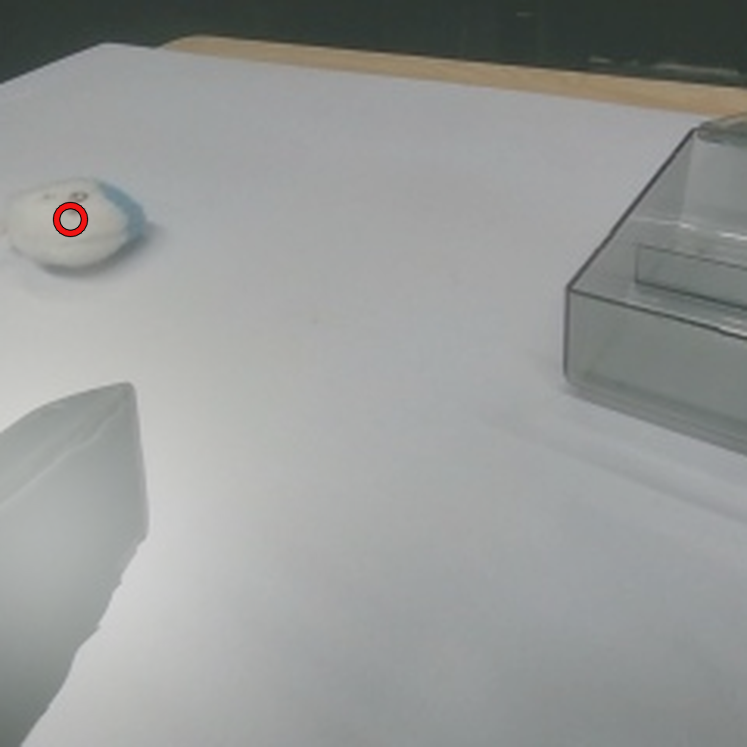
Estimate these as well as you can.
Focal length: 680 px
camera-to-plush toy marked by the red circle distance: 0.301 m
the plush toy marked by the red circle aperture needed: 0.056 m
